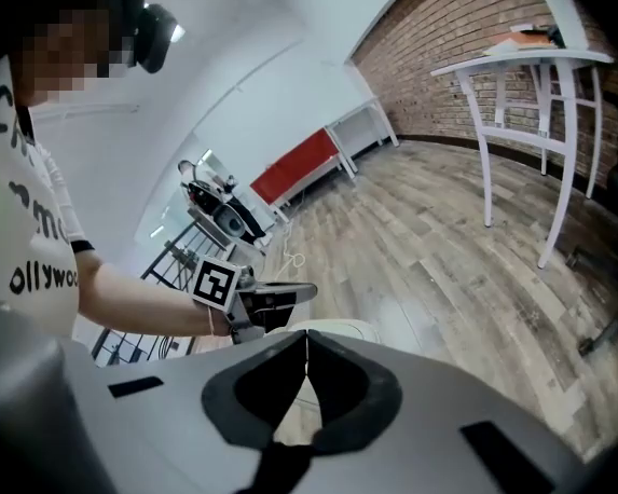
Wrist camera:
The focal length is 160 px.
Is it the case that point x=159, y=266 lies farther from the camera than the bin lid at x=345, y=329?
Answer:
yes
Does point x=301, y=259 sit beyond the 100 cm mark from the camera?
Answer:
yes
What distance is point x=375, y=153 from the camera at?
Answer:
Roughly 227.5 cm.
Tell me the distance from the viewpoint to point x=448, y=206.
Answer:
Around 84.8 cm.
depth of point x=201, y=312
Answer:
20.2 cm or so.
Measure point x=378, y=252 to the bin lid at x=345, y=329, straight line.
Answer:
approx 72.5 cm
